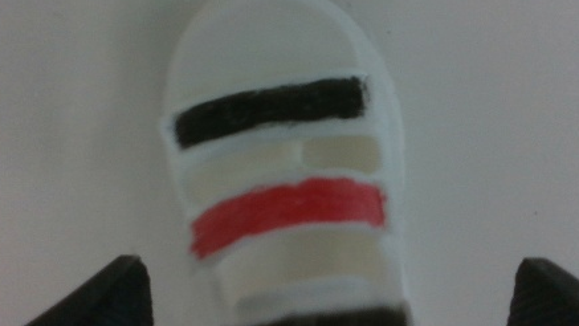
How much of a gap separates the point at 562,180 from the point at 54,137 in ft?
0.44

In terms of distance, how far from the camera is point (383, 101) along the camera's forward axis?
0.482 ft

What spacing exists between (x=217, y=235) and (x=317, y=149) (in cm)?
2.6

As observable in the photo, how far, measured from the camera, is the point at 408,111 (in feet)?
0.50

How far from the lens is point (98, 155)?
0.16m

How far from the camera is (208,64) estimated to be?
0.405 ft

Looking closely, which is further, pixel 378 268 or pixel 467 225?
pixel 467 225

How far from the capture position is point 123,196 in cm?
16.4

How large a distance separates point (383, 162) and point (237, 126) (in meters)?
0.03

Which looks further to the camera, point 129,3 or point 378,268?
point 129,3

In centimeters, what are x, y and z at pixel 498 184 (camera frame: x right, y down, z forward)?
(5.3, 0.6, 15.3)

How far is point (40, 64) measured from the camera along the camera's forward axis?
16.1 centimetres

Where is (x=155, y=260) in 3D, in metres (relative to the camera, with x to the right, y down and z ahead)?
(-0.037, 0.027, 0.165)

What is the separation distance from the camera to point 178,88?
124mm

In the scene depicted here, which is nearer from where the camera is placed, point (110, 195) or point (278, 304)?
point (278, 304)

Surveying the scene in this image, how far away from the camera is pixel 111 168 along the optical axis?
0.16 m

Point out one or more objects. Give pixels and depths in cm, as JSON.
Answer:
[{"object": "white shoe", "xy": [281, 190], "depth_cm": 11.4}]

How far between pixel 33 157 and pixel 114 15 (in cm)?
4.5
